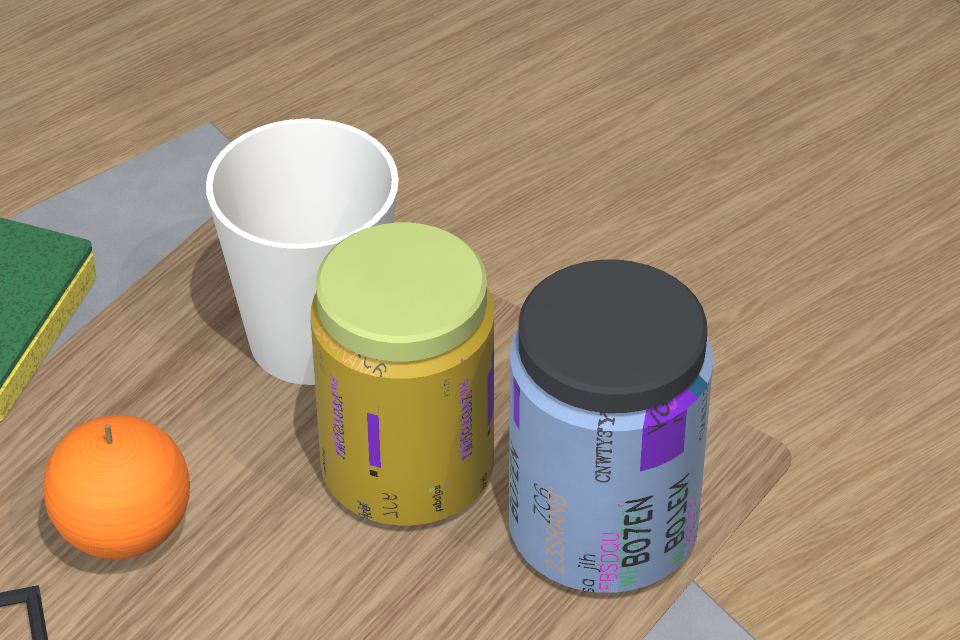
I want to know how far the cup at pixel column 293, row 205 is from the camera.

Approximately 121.0 cm

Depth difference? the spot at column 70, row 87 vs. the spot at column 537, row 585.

Approximately 119.0 cm

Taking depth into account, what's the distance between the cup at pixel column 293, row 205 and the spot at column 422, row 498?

Approximately 16.7 cm

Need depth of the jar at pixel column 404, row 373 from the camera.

Approximately 107.1 cm

